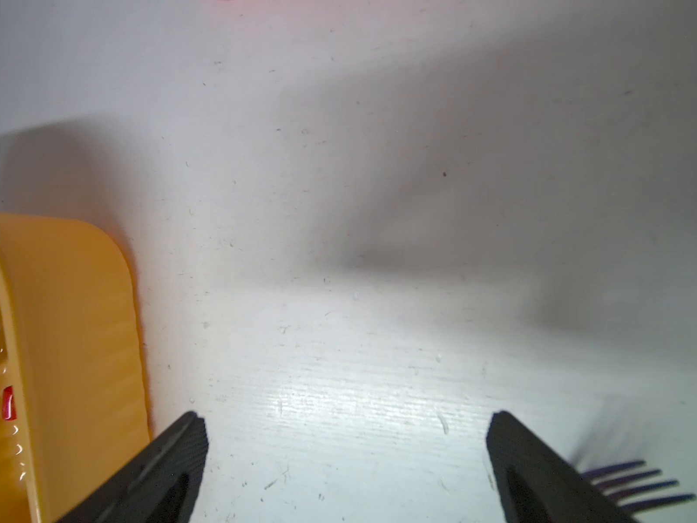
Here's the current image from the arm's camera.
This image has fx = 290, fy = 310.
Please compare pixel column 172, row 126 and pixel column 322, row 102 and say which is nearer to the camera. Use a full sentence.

Looking at pixel column 172, row 126 and pixel column 322, row 102, what sits nearer the lens is pixel column 322, row 102.

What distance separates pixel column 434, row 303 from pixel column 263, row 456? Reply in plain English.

Straight-line distance, pixel column 434, row 303 to pixel column 263, row 456: 130 mm.

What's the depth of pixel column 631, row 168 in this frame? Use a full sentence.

The camera sees pixel column 631, row 168 at a depth of 115 mm.

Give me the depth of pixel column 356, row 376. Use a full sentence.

Pixel column 356, row 376 appears at a camera distance of 151 mm.

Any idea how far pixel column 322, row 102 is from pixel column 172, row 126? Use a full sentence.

Pixel column 322, row 102 and pixel column 172, row 126 are 91 mm apart.

